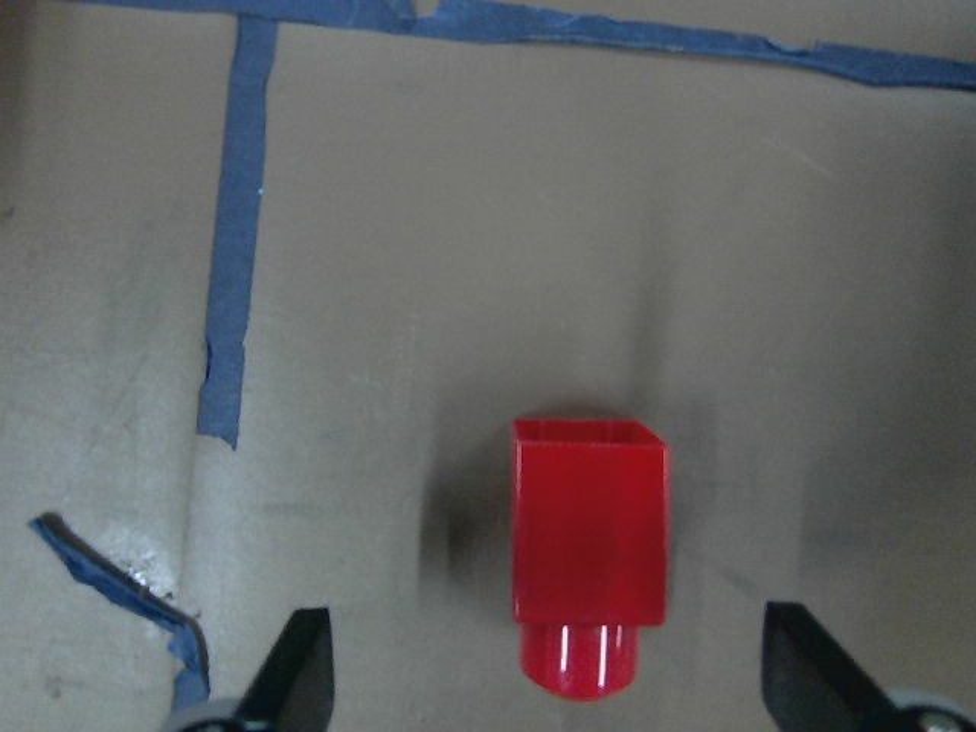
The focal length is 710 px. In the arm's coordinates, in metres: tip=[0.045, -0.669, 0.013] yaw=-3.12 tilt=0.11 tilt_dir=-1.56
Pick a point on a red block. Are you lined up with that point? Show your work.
Red block: pixel (590, 555)
Where the gripper would land: (543, 621)
Offset right in the picture ≈ 0.008 m
Offset up in the picture ≈ 0.020 m
Picture right, in the arm's axes = (cos(yaw), sin(yaw)) = (cos(-3.12), sin(-3.12)) = (-1.000, -0.022)
Picture up, in the arm's axes = (-sin(yaw), cos(yaw)) = (0.022, -1.000)
Move = offset right × picture right + offset up × picture up = 0.008 × (-1.000, -0.022) + 0.020 × (0.022, -1.000) = (-0.008, -0.020) m
New position = tip + move = (0.045, -0.669) + (-0.008, -0.020) = (0.037, -0.689) m
Distance to move = √((-0.008)² + (-0.020)²) = 0.022 m
Lined up (within 0.02 m)? 0.022 ≥ 0.02, so no
